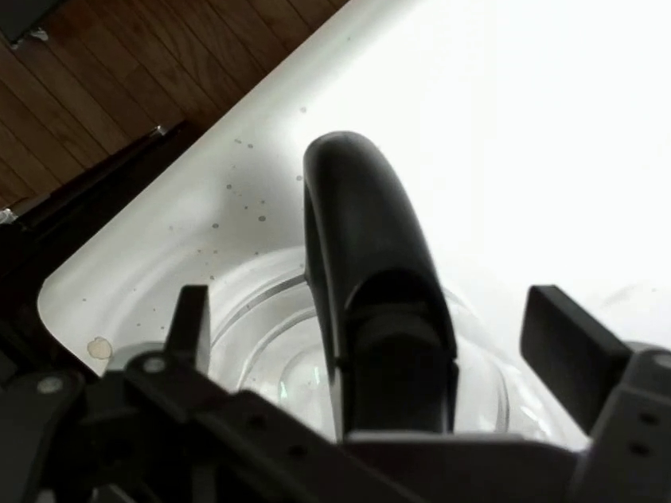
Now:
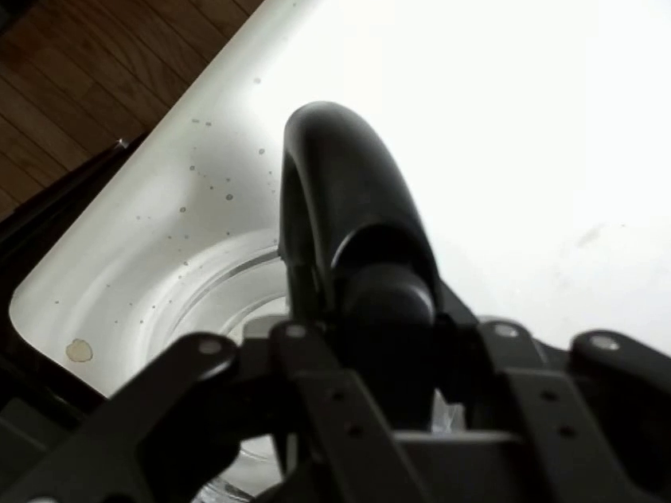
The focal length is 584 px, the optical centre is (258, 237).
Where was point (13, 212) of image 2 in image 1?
[49, 195]
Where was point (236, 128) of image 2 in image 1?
[276, 152]
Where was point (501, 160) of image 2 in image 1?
[537, 212]
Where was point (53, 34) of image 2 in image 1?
[105, 13]
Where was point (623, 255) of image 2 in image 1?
[650, 320]
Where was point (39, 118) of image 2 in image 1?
[81, 95]
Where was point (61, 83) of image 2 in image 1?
[107, 63]
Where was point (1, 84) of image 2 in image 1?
[49, 57]
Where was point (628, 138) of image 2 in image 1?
[670, 204]
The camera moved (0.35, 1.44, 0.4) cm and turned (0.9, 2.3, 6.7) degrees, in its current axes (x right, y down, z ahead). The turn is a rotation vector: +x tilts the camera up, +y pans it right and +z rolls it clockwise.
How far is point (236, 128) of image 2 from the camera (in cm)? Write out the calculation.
In image 1: (276, 152)
Lens distortion: small
Corrected for the turn = (276, 152) rotated by (-0.9, -2.3, -6.7) degrees = (243, 161)
Parallax in y = 161 - 128 = 33 px
Pixels from centre = 161 - 237 = -76 px
Depth = (focal length × move down - pixels from centre × move ahead) / parallax = (584 × 1.44 - (-76) × 0.4) / 33 = (840.96 - (-30.4)) / 33 = 871.36 / 33 = 26.4 cm
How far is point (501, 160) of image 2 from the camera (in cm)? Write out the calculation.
In image 1: (537, 212)
Lens distortion: small
Corrected for the turn = (537, 212) rotated by (-0.9, -2.3, -6.7) degrees = (504, 191)
Parallax in y = 191 - 160 = 31 px
Pixels from centre = 191 - 237 = -46 px
Depth = (focal length × move down - pixels from centre × move ahead) / parallax = (584 × 1.44 - (-46) × 0.4) / 31 = (840.96 - (-18.4)) / 31 = 859.36 / 31 = 27.7 cm
